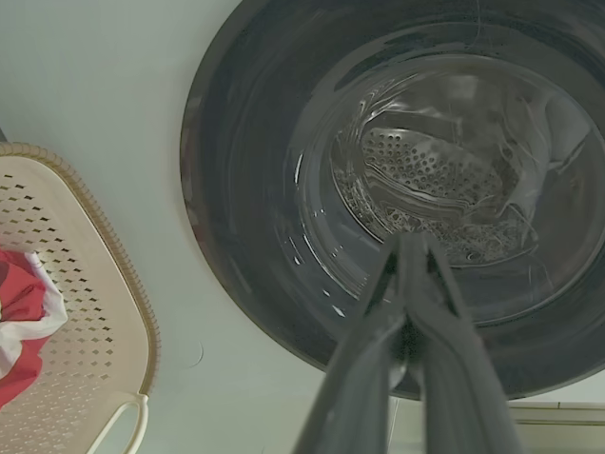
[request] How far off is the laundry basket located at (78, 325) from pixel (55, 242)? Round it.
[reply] Approximately 10 centimetres.
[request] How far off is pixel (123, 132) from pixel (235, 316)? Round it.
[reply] Approximately 23 centimetres.
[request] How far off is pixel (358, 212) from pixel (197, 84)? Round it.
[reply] Approximately 21 centimetres.
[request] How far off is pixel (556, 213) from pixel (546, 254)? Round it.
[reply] Approximately 5 centimetres.
